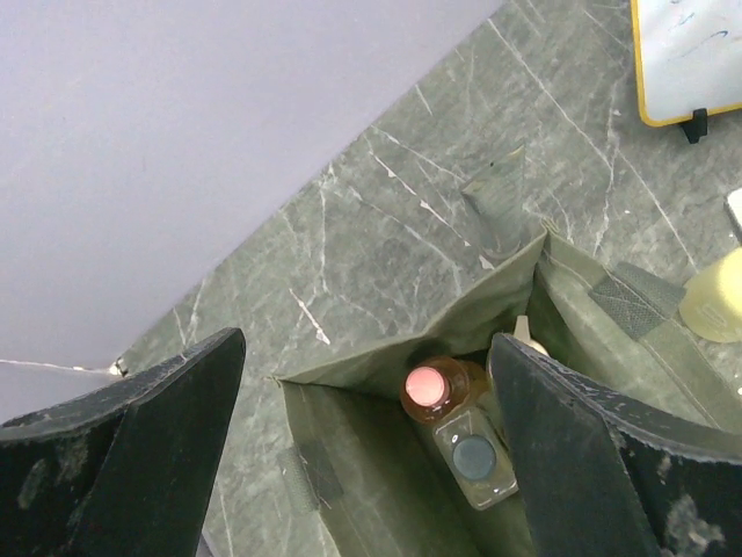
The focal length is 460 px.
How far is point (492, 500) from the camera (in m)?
0.355
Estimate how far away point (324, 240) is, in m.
0.663
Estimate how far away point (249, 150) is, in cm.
59.4
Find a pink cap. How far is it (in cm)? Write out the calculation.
Position in the image: (426, 385)
Opposite edges: (411, 372), (441, 401)
Apparent span = sqrt((441 - 411)^2 + (401 - 372)^2) = 42 px
Real span ≈ 3.2 cm
Depth = focal length * real span / apparent span = 460 * 3.2 / 42 = 35.0 cm
